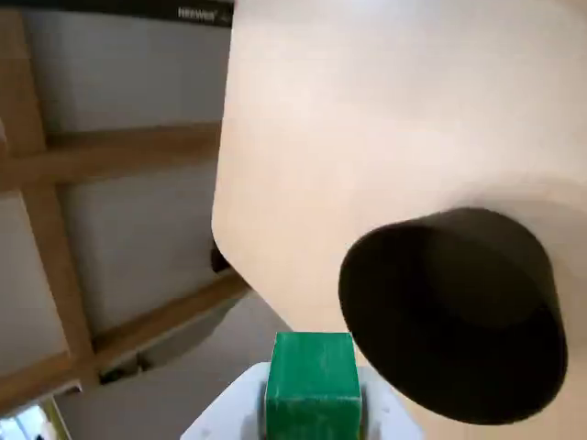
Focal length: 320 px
[request] Quick one: pixel <381, 201> or pixel <501, 114>, which is farther out from the camera? Use a full sentence.
[reply] Between pixel <501, 114> and pixel <381, 201>, the more distant from the lens is pixel <381, 201>.
[request] In this picture, how far from the camera is pixel <335, 113>? Use a full sentence.
[reply] The depth of pixel <335, 113> is 10.7 inches.
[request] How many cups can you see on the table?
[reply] There is one cup on the table.
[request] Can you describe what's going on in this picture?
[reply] A close-up, tilted view shows a pale tabletop with a dark, open cup-shaped container lying on its side or tilted by the angle. A green block is at the bottom edge, near what look like pale gripper fingers. Off to the left, beyond the table, there are wooden beams and a grey background.
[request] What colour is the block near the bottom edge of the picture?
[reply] Green
[request] Is pixel <305, 278> less than 8 inches from the camera? Answer yes or no.
[reply] No
